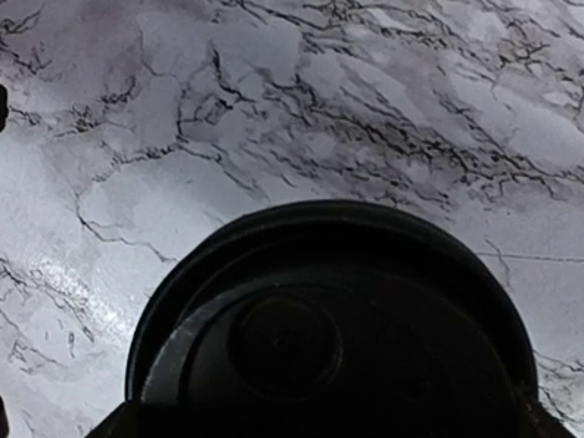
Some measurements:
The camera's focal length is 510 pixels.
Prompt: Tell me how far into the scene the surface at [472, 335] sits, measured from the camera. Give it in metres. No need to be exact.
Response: The estimated depth of the surface at [472, 335] from the camera is 0.08 m.

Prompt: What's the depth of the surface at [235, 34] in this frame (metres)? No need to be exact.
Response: Seen from the camera, the surface at [235, 34] lies at a depth of 0.22 m.

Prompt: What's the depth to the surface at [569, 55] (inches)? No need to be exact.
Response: Looking through the camera, the surface at [569, 55] is about 8 in away.

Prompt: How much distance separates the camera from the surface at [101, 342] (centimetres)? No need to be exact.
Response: In camera coordinates, the surface at [101, 342] has a depth of 22 cm.

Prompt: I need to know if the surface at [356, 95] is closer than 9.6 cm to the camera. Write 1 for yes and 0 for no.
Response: 0

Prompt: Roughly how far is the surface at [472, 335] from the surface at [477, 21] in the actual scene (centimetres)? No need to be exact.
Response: The 3D distance between the surface at [472, 335] and the surface at [477, 21] comes to 17 cm.

